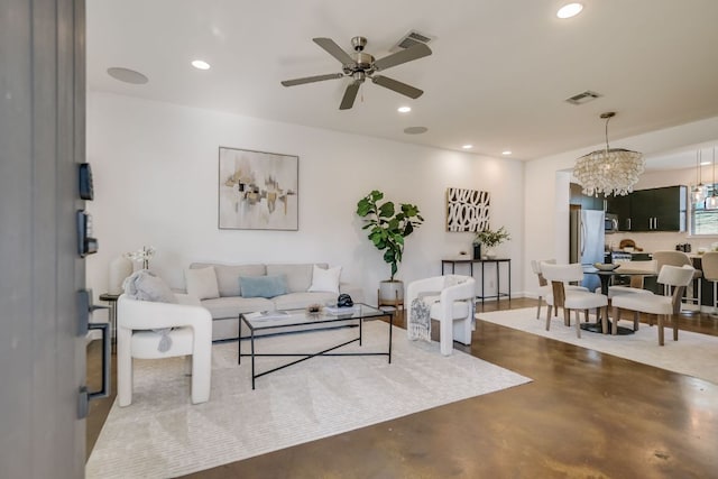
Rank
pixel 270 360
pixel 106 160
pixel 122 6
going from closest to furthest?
pixel 122 6 → pixel 270 360 → pixel 106 160

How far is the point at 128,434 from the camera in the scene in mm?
2115

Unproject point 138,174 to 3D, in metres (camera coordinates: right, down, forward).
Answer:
(-2.67, -0.79, 4.27)

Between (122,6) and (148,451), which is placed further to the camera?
(122,6)

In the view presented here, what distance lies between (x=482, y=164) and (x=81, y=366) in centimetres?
704

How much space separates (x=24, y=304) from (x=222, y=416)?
201 centimetres

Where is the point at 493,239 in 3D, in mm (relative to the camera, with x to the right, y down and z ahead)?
(2545, 0, 6684)

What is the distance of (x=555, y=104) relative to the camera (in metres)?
4.32

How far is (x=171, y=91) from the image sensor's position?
4039mm

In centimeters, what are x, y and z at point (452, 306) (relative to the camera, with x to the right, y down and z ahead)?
(97, 70, 364)

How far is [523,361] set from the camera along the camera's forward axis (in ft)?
11.2

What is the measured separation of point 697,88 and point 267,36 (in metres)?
4.48

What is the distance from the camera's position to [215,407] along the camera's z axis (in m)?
2.45

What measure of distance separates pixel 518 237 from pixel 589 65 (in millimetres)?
4450

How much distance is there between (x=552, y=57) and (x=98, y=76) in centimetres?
451

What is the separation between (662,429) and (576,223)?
5.59m

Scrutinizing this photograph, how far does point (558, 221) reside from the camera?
6809mm

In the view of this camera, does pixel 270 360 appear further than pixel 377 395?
Yes

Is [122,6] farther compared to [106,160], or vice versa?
[106,160]

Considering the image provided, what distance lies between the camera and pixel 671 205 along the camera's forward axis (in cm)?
742

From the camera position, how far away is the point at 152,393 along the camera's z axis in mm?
2672

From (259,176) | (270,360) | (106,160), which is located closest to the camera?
(270,360)

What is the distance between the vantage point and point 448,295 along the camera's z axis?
3.62 metres
